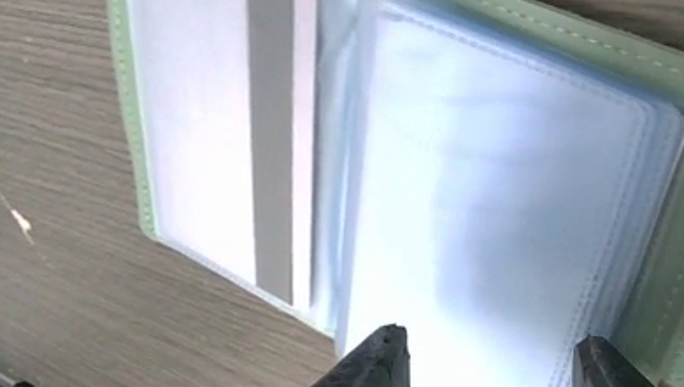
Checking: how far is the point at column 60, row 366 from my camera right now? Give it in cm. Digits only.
36.2

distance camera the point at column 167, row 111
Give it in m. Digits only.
0.204

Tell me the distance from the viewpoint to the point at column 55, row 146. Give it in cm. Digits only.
28.1

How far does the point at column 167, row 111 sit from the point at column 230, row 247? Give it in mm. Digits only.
38

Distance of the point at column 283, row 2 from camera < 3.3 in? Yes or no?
no

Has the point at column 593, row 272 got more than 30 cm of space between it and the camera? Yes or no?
no

